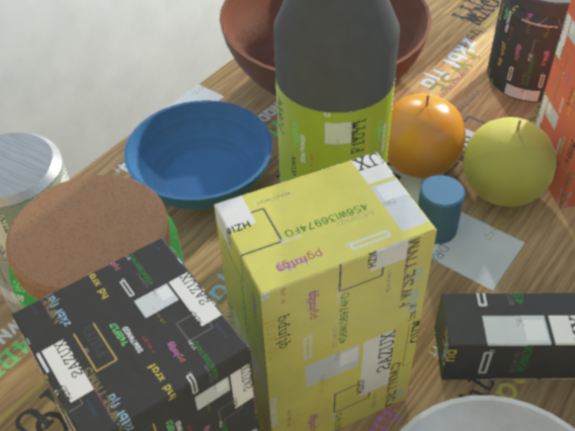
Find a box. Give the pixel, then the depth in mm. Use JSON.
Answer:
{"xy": [574, 336], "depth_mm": 457}

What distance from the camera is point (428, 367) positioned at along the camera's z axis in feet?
1.62

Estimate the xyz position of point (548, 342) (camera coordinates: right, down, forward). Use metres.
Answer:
(0.162, 0.079, 0.455)

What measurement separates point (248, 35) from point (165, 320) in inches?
18.02

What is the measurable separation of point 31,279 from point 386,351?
0.635ft

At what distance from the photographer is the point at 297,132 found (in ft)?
1.53

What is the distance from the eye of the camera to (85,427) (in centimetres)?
27.1

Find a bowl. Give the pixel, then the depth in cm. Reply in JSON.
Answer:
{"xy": [198, 153], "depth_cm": 63.5}

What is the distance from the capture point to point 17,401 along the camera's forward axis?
48.8 centimetres

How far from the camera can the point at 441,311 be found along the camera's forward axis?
0.48 meters

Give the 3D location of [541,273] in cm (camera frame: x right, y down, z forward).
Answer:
(18.9, 4.3, 54.4)

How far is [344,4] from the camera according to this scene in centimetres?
40.2

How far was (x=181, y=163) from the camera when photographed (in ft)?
2.06

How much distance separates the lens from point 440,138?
0.57m
